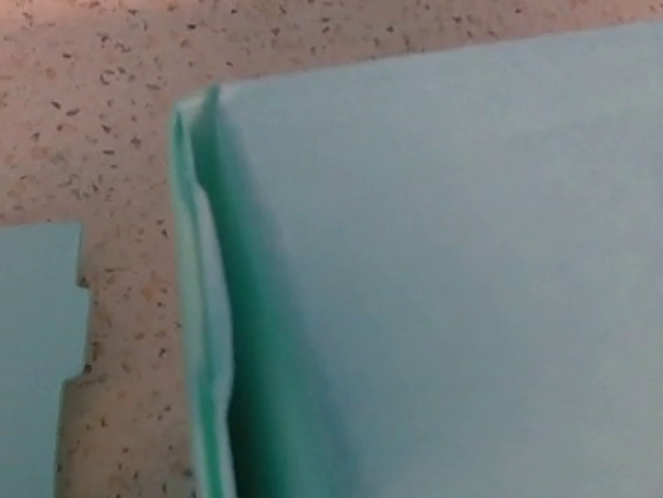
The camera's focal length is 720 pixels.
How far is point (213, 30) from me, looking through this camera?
0.20 m
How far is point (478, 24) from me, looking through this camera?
0.22 m
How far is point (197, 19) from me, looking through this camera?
0.20 m
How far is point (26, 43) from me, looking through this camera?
0.18 m
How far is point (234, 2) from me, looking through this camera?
0.20 m
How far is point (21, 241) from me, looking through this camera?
0.16 m
